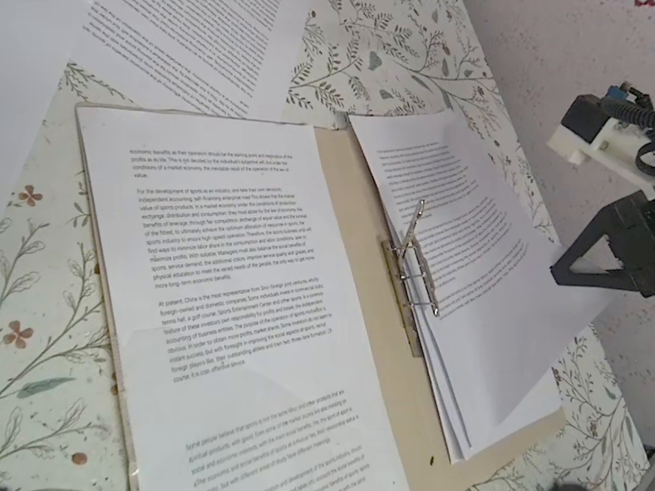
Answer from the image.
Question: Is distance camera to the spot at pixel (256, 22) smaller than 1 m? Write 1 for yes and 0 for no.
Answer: 1

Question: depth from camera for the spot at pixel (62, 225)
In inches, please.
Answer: 12.7 in.

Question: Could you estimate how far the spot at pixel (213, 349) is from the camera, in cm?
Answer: 36.5 cm.

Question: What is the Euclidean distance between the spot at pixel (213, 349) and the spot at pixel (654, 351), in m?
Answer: 0.653 m.

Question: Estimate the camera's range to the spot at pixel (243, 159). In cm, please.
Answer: 43.0 cm.

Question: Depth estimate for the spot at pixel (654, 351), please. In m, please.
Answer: 0.776 m.

